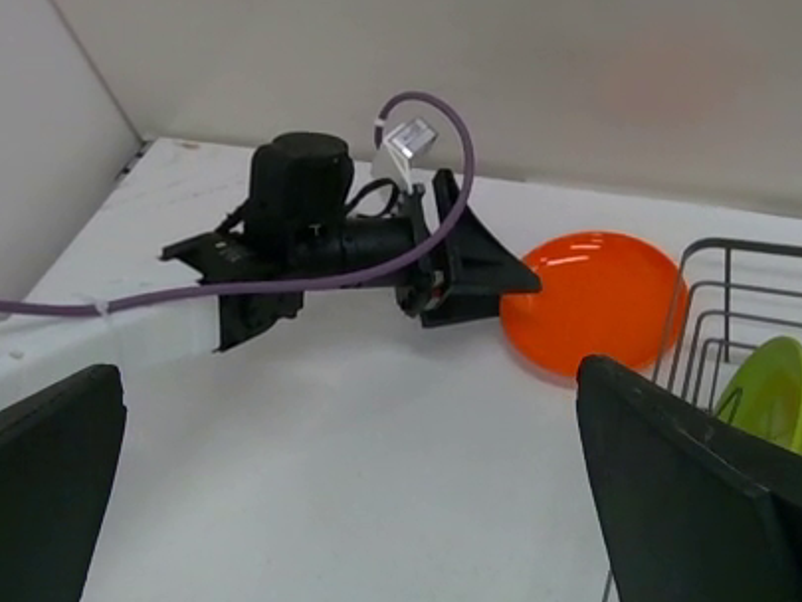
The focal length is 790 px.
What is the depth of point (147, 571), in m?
0.600
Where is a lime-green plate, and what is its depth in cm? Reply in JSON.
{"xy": [771, 402], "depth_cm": 45.7}
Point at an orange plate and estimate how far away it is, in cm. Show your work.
Position in the image: (612, 288)
Edge pixels: (501, 314), (683, 292)
Span in the image = sqrt((683 - 501)^2 + (314 - 292)^2) = 183 px
Actual span: about 14.7 cm
Depth = focal length * actual span / span in the image = 790 * 14.7 / 183 = 63.5 cm
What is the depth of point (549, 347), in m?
0.635
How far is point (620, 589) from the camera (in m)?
0.125
